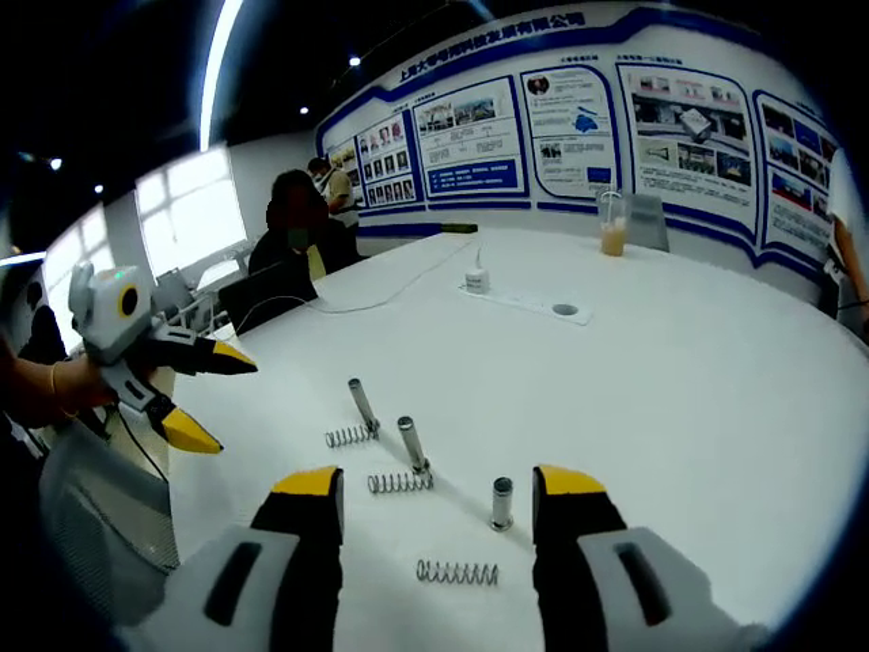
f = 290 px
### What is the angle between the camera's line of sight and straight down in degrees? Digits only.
62

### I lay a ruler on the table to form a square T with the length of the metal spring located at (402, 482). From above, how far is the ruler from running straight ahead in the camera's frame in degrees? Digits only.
1

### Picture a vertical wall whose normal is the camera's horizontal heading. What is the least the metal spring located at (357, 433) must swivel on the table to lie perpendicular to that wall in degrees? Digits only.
81

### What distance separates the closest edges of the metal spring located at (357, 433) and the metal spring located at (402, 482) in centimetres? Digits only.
5

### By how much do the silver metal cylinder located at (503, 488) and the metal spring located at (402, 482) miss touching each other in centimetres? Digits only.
6

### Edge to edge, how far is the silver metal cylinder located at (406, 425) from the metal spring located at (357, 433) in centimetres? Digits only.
6

